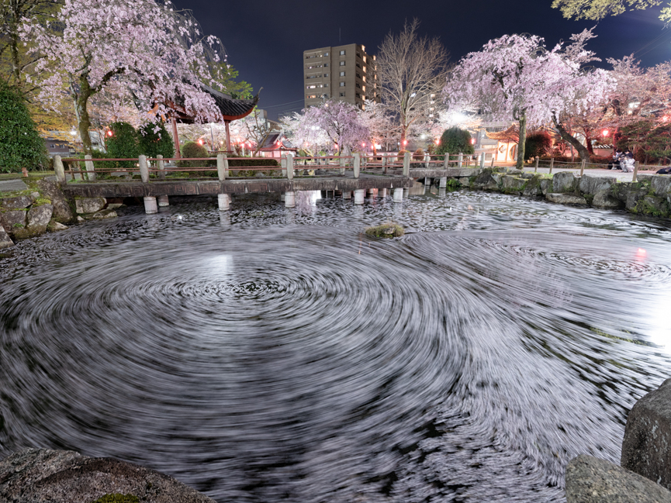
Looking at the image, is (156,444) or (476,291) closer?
(156,444)

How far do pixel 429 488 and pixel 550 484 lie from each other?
1.03m

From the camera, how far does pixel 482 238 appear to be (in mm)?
11170

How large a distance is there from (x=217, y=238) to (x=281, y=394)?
7.85 metres

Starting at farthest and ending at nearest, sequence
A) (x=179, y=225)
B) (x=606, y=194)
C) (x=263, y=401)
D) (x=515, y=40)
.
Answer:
(x=515, y=40) > (x=606, y=194) > (x=179, y=225) > (x=263, y=401)

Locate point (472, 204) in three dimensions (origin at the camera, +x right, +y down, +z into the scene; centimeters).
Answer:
(667, -226, 1741)

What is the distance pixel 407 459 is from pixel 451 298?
3.91m

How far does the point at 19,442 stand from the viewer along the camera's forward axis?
3.34 m

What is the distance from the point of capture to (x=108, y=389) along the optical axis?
13.5ft

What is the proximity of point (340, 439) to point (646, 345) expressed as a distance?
15.3ft

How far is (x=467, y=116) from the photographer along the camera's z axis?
41.9 meters

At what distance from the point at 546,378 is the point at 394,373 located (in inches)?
71.9

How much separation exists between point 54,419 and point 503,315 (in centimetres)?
625

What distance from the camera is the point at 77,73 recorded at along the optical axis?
46.1ft

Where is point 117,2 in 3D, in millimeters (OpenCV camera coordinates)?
(-8707, -9933, 13899)

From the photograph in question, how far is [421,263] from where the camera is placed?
28.5 feet

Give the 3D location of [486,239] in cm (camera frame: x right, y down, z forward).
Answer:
(463, -35, 1098)

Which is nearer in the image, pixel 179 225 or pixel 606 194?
pixel 179 225

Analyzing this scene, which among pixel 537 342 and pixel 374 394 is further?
pixel 537 342

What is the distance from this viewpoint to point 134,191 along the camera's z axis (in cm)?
1381

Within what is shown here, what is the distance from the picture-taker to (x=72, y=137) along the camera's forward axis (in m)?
32.2

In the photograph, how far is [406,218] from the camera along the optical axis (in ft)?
45.9

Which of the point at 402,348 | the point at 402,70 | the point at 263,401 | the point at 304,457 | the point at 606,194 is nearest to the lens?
the point at 304,457
